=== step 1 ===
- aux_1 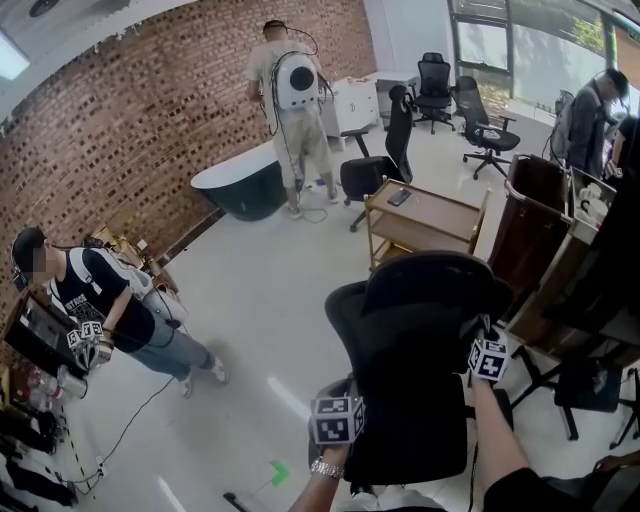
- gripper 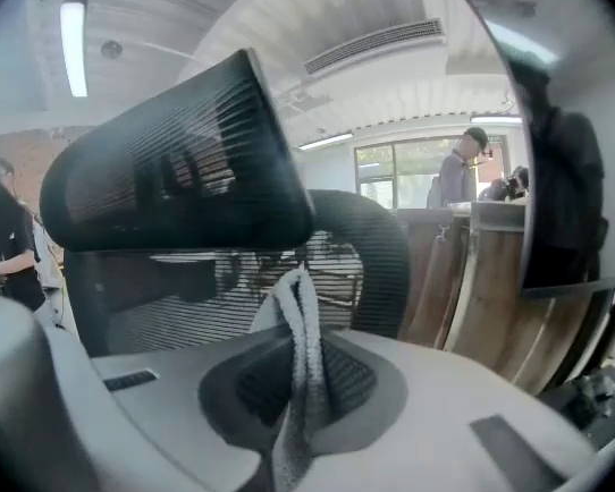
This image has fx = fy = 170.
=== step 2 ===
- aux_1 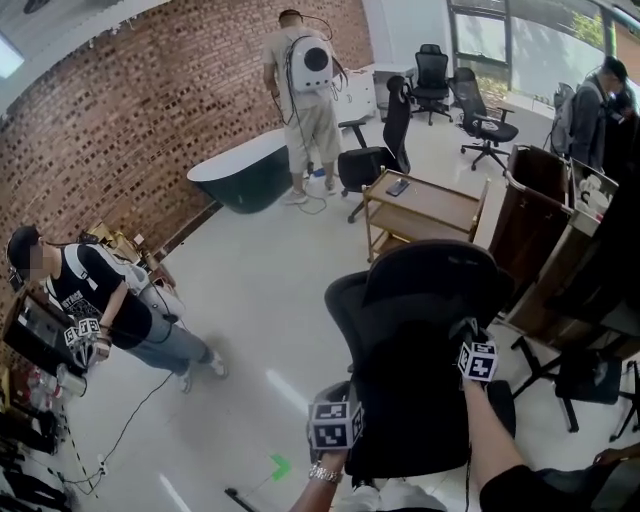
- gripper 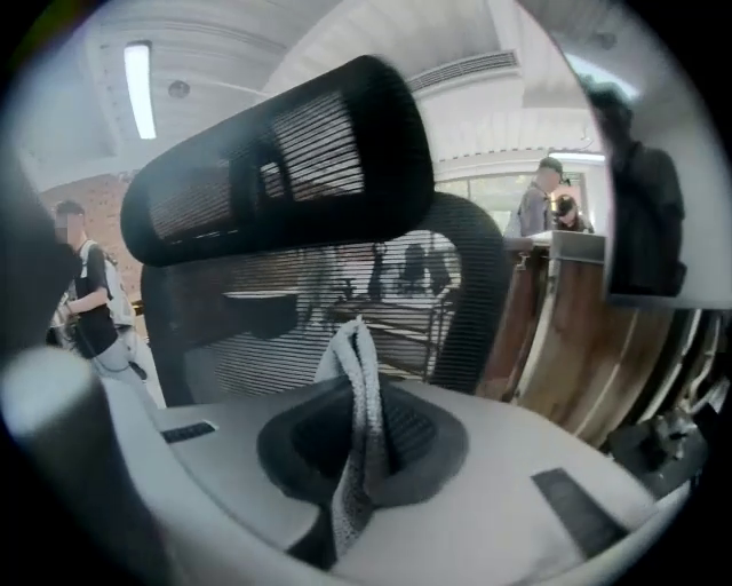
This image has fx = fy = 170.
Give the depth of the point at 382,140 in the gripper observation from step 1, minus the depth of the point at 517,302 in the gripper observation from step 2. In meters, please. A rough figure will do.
2.4m
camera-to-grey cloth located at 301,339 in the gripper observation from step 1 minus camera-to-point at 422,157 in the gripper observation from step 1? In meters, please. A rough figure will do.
-2.5m
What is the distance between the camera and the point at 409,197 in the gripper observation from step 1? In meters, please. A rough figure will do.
3.0m
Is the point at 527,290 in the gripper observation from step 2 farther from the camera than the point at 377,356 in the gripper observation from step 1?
Yes
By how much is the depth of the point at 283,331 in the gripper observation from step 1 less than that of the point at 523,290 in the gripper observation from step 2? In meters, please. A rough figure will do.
0.3m
